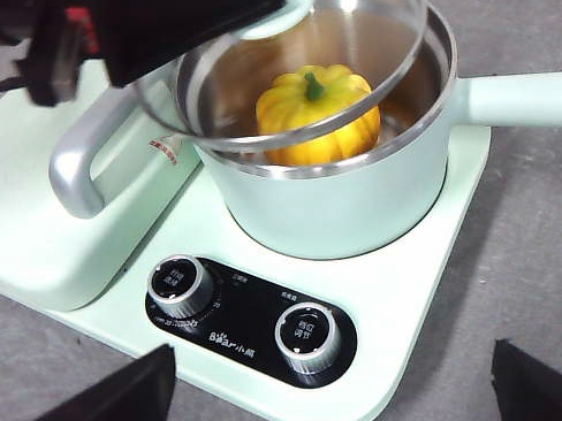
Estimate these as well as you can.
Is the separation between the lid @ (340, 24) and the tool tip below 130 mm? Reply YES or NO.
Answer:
NO.
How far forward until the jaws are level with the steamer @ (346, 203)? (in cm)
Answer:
15.3
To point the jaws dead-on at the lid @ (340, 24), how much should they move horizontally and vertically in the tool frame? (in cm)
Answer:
0.5 to the right / 7.7 up
